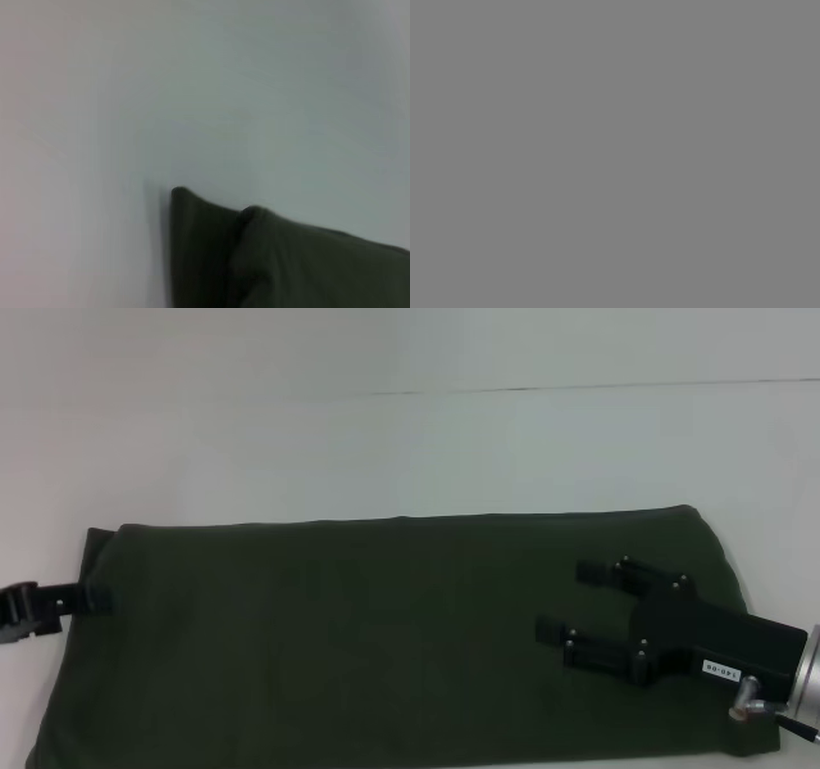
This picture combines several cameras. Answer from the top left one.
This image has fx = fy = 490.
Which has more distance from the camera: the spot at [221, 121] or the shirt at [329, 290]? spot at [221, 121]
Which has more distance from the camera: the spot at [274, 228] or the spot at [322, 205]? spot at [322, 205]
Which has more distance from the camera: the spot at [379, 157] or the spot at [131, 138]? spot at [379, 157]
Which has more distance from the camera: the spot at [401, 7] or the spot at [57, 68]? spot at [401, 7]
